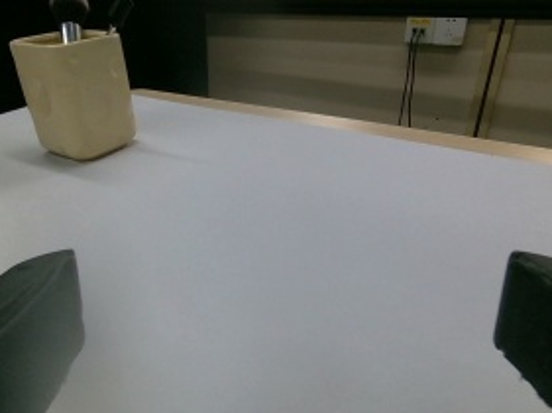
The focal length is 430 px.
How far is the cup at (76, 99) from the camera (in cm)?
37.8
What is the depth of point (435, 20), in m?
1.277
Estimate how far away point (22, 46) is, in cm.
37.2
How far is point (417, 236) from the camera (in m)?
0.281
